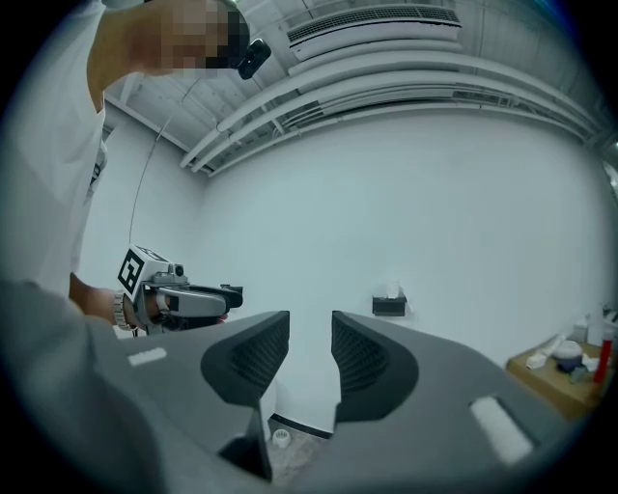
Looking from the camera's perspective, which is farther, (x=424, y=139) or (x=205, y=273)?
(x=205, y=273)

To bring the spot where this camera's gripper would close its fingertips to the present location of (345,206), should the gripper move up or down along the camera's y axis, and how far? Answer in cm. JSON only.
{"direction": "up", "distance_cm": 30.6}

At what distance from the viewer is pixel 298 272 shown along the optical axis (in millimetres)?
971

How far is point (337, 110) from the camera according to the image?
41.80 inches

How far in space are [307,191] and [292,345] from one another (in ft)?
3.695

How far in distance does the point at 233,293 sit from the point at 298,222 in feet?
2.875

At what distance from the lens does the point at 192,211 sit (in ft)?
5.791

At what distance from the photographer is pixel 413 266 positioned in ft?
2.270

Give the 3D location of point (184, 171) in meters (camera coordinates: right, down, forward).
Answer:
(-1.815, -1.068, 1.599)

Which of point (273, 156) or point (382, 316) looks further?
point (273, 156)

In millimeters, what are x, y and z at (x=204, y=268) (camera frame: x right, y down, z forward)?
(-1243, 283, 1486)

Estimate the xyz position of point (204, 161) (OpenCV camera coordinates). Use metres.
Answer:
(-1.379, -1.085, 1.506)

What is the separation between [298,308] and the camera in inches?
35.65

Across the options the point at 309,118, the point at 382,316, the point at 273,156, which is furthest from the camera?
the point at 273,156

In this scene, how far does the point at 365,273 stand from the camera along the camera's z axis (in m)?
0.796

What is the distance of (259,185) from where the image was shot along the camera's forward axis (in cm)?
137.9

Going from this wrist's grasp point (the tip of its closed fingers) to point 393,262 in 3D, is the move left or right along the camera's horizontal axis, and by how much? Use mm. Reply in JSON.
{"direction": "right", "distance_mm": 471}

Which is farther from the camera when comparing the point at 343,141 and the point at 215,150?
the point at 215,150

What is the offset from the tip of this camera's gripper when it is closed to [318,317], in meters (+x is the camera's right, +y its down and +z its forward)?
(0.057, 0.397, 0.731)

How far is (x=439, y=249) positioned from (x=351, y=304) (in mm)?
586

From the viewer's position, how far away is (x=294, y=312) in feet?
2.976

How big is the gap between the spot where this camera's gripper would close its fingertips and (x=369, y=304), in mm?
773

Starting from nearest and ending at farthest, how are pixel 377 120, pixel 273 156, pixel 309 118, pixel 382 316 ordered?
pixel 382 316 < pixel 377 120 < pixel 309 118 < pixel 273 156

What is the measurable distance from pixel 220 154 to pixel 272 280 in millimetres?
2138

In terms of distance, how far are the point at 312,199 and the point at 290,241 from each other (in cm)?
36.0

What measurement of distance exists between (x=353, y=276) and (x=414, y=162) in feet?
2.913

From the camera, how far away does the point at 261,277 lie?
3.588ft
